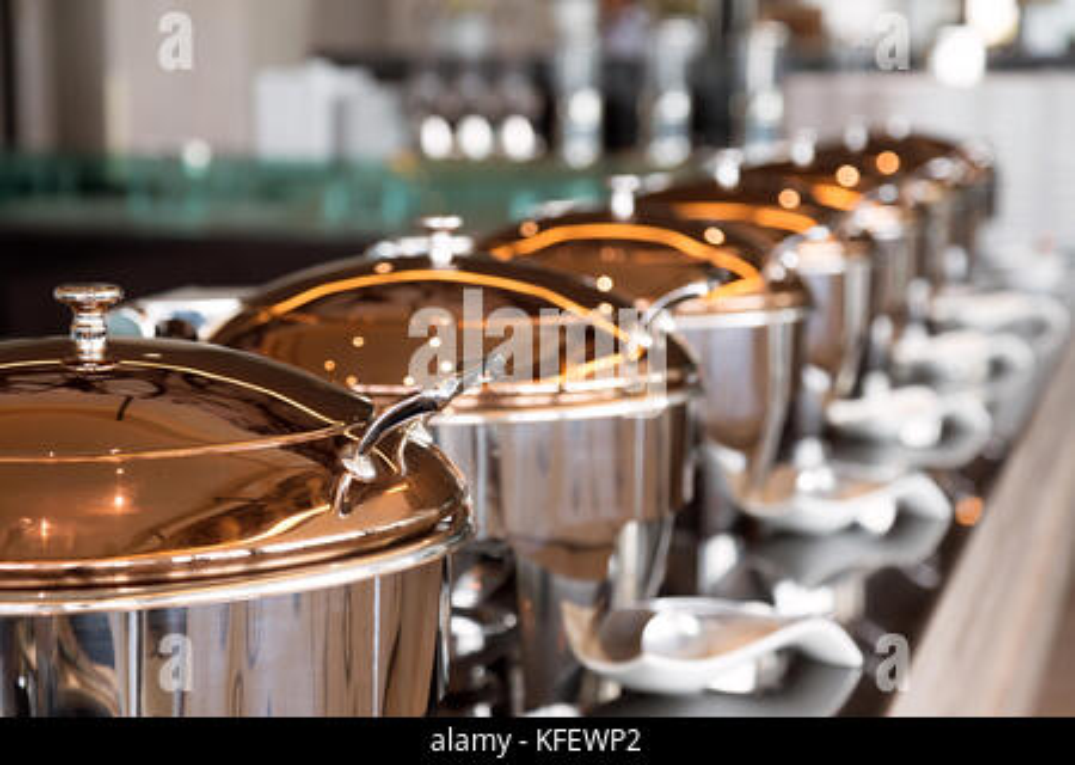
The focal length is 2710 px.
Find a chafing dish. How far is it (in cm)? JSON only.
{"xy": [514, 433], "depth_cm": 211.9}
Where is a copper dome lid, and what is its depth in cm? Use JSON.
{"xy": [452, 326], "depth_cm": 215.0}
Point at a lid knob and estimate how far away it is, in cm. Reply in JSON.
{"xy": [89, 319], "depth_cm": 183.8}
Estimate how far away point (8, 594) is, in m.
1.665
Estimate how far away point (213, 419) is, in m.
1.787
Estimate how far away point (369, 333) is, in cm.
214.3
